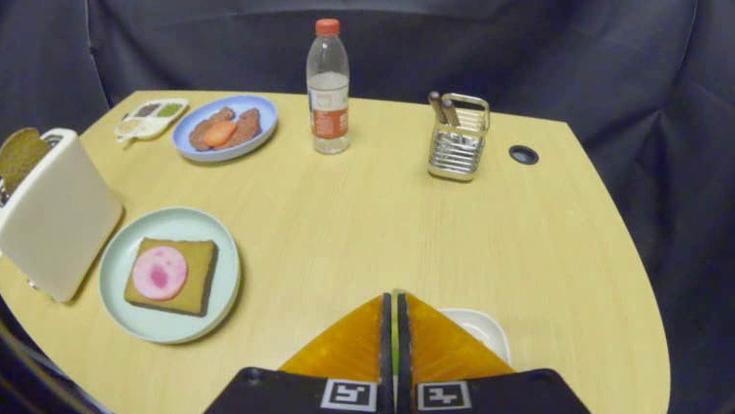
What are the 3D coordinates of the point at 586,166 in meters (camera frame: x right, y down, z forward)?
(0.406, -0.074, 0.477)

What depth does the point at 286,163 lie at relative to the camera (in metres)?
0.49

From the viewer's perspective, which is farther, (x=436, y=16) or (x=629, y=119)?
(x=629, y=119)

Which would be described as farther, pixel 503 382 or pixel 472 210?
pixel 472 210

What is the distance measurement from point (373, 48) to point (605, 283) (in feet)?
2.34

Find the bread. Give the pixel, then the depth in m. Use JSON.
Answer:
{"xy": [198, 279], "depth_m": 0.303}

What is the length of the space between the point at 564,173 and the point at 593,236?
0.16 meters

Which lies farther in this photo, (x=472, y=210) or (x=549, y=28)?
(x=549, y=28)

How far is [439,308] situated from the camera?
0.31 metres

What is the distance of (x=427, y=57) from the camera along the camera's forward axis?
65.2 cm

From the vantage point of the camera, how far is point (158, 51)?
668 millimetres

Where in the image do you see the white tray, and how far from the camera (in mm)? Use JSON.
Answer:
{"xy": [486, 331], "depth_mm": 266}

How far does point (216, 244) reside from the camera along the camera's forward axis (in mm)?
343

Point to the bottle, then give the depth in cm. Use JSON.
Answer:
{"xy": [328, 88], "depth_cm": 40.4}

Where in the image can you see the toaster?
(55, 214)

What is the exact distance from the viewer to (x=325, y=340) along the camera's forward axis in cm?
10.7

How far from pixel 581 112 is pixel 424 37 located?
0.49m

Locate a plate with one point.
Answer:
(114, 270)

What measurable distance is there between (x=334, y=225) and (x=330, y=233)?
0.051 feet

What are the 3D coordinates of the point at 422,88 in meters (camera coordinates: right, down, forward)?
(0.132, -0.336, 0.718)

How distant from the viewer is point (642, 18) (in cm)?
38.6

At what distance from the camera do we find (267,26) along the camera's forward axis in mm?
629

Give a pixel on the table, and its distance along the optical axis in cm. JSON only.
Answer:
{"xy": [394, 234], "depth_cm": 38.7}
